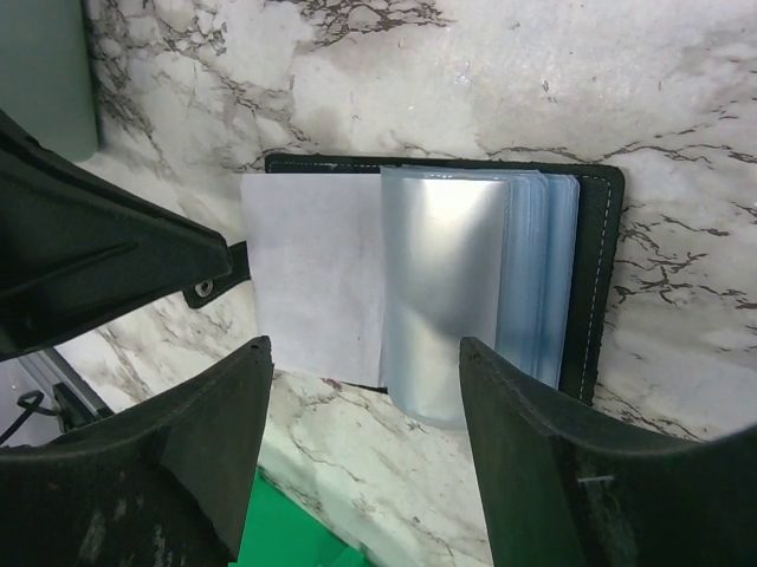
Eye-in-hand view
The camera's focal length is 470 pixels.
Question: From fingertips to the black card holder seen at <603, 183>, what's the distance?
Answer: Roughly 0.087 m.

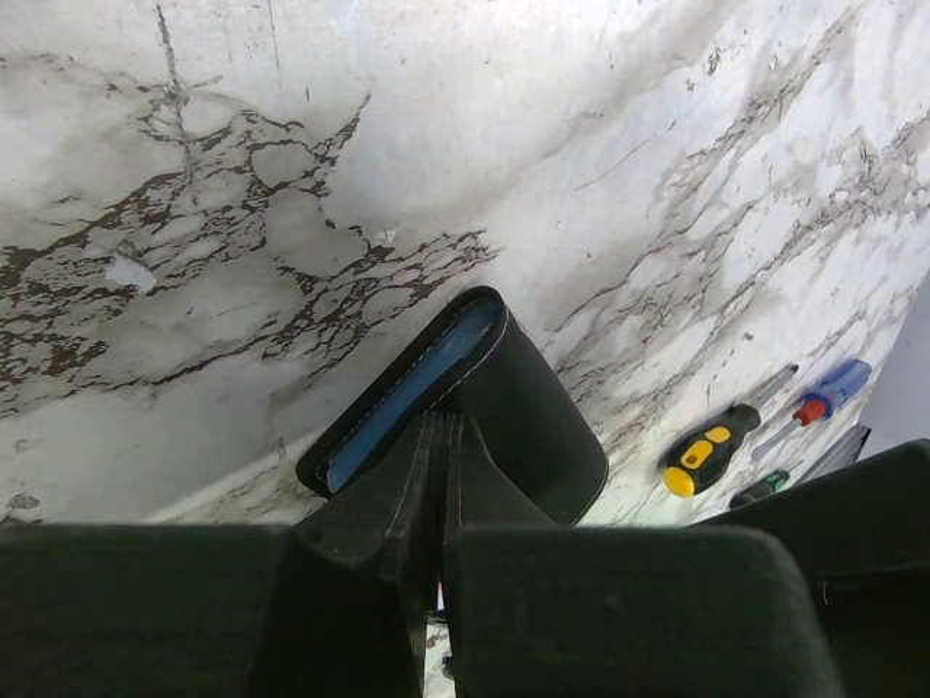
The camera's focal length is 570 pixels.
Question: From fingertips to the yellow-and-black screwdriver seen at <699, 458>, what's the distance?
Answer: Roughly 0.205 m.

